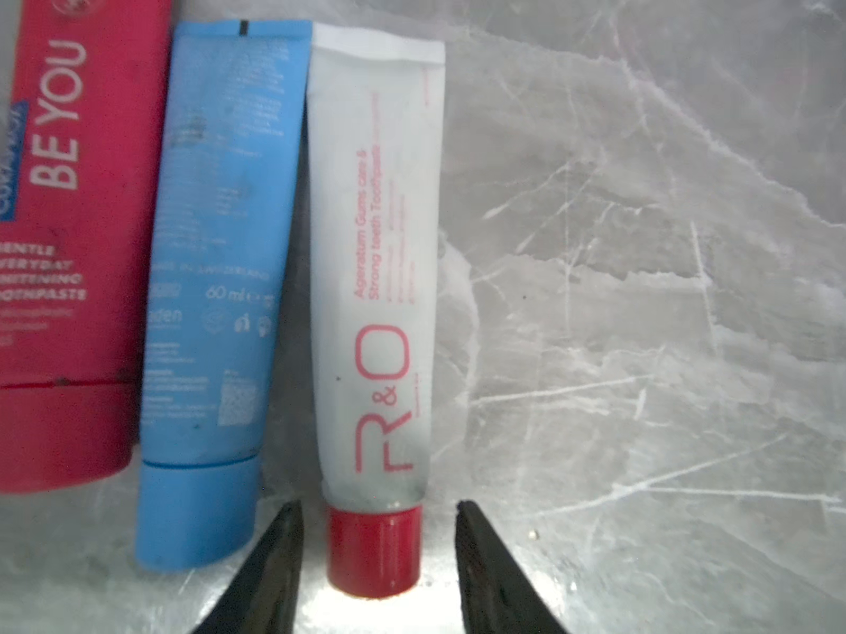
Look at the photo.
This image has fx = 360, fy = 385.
<question>Report the depth value at the toothpaste tube at <376, 80>. (in metres)</question>
<answer>Close to 0.112 m.</answer>
<question>Compute the x-y correction (tool frame, no approach) needed to point the gripper at the toothpaste tube at <376, 80>. (in metres)</question>
<answer>Approximately 0.004 m to the left and 0.100 m up.</answer>
